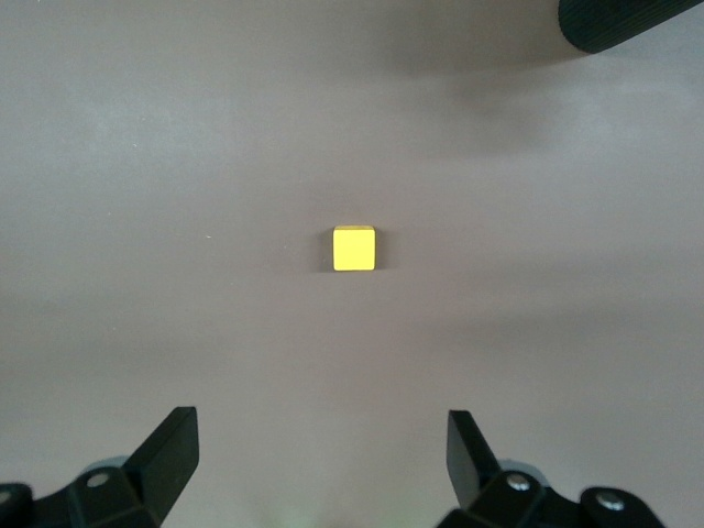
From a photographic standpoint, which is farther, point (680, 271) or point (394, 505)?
point (394, 505)

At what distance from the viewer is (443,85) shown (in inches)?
20.44

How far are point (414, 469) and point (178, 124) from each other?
582mm

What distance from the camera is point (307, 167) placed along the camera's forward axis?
1.771 ft

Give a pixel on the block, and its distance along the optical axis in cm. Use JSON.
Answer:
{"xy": [354, 248], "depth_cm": 51.5}

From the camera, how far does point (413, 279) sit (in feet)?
1.88

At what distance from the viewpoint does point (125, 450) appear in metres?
0.63

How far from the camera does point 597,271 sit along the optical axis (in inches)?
22.49

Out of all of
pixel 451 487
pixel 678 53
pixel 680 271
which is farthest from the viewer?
pixel 451 487

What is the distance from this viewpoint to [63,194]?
545 millimetres

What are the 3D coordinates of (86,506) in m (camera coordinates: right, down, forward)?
(-0.062, 0.056, 0.098)

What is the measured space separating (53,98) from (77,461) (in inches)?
20.19

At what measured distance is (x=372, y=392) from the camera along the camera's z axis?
0.61 m

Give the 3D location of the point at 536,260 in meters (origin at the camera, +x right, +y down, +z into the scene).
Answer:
(0.243, -0.007, 0.567)

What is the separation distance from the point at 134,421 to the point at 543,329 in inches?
23.67

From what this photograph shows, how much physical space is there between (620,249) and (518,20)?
0.32 metres

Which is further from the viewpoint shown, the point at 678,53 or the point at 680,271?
the point at 680,271

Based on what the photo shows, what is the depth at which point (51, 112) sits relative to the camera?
1.715 ft
